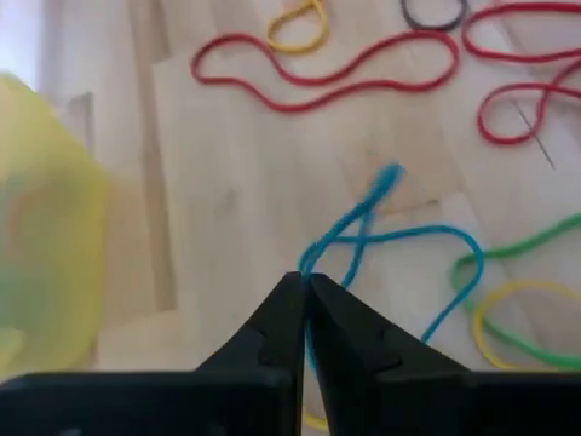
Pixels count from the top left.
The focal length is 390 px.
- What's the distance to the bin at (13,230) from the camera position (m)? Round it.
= 0.14
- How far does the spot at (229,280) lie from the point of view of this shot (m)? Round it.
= 0.17
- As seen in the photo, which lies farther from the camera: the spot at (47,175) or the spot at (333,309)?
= spot at (47,175)
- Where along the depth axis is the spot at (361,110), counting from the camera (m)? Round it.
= 0.19
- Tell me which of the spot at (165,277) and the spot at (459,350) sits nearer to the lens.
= spot at (459,350)
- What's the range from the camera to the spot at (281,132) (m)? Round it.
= 0.20
